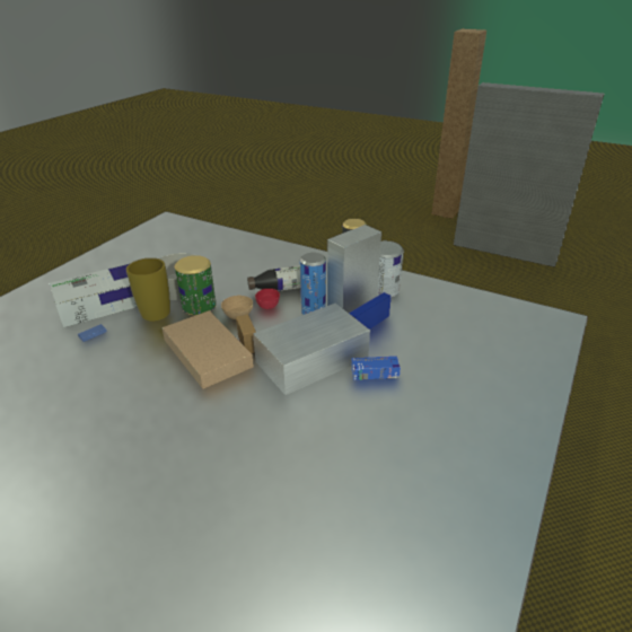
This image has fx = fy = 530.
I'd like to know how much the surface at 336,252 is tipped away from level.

89 degrees

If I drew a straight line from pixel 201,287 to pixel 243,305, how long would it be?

104 mm

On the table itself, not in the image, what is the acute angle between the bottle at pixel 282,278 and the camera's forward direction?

76 degrees

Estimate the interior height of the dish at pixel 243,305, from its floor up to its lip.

24 mm

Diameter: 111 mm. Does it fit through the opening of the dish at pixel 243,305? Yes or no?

no

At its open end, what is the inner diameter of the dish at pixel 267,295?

51 mm

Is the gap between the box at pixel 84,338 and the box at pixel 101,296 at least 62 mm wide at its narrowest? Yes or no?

no

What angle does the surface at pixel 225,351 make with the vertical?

90 degrees

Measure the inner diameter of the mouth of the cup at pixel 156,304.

69 mm

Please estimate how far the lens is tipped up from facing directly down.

56 degrees

